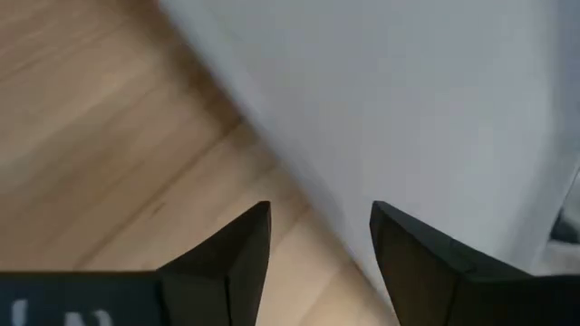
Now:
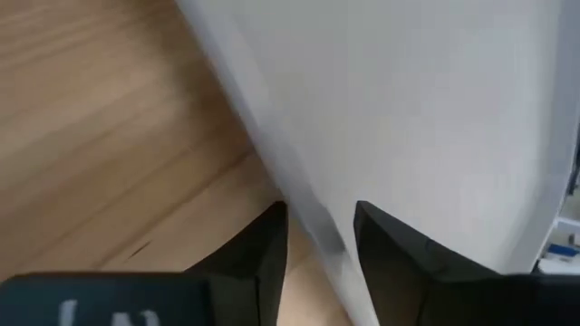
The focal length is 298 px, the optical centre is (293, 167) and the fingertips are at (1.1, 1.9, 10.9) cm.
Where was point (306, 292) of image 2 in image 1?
[312, 243]
